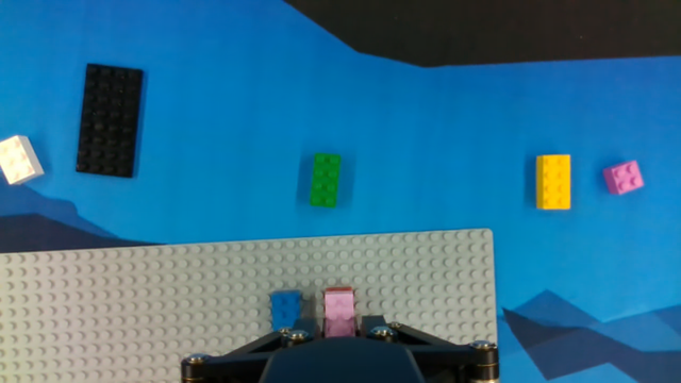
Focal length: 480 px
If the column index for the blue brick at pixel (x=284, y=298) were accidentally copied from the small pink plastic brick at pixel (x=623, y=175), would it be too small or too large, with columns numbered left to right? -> Too large.
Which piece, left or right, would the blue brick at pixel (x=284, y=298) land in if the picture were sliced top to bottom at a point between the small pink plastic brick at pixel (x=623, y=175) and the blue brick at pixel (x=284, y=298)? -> Left.
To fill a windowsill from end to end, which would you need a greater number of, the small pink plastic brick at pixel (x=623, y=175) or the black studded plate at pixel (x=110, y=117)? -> The small pink plastic brick.
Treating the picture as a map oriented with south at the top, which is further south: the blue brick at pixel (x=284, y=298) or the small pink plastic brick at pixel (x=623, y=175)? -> The small pink plastic brick.
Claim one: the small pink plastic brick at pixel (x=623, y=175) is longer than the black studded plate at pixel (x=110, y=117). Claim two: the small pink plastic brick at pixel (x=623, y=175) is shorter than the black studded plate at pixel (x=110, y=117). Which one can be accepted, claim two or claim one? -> Claim two.
